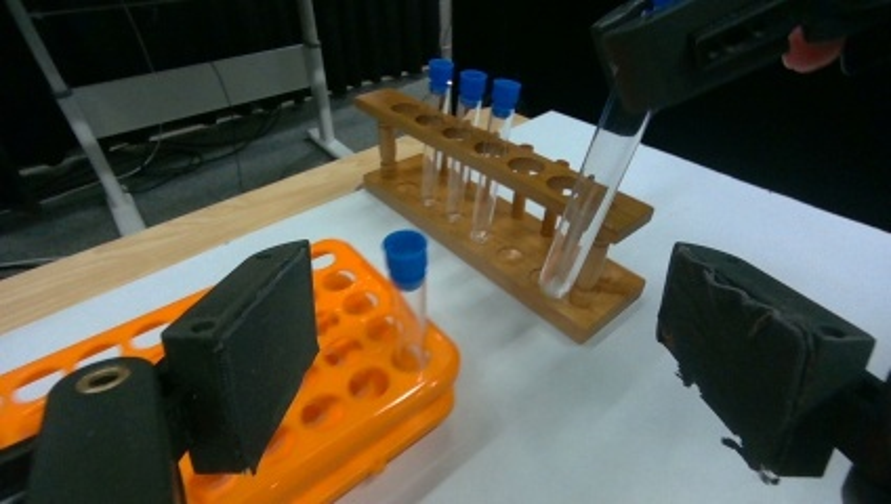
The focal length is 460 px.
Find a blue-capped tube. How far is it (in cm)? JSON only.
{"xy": [505, 89], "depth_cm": 26.9}
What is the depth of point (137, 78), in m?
1.355
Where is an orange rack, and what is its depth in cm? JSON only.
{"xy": [366, 408], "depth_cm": 18.9}
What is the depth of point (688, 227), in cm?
37.1
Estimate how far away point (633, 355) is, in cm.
27.0
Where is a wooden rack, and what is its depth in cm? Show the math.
Location: (505, 257)
Edges: (465, 259), (525, 145)
Size in pixels = sqrt((525 - 465)^2 + (259 - 145)^2) = 129 px
True size: about 9.0 cm
Distance = focal length * true size / size in pixels = 460 * 9.0 / 129 = 32.1 cm
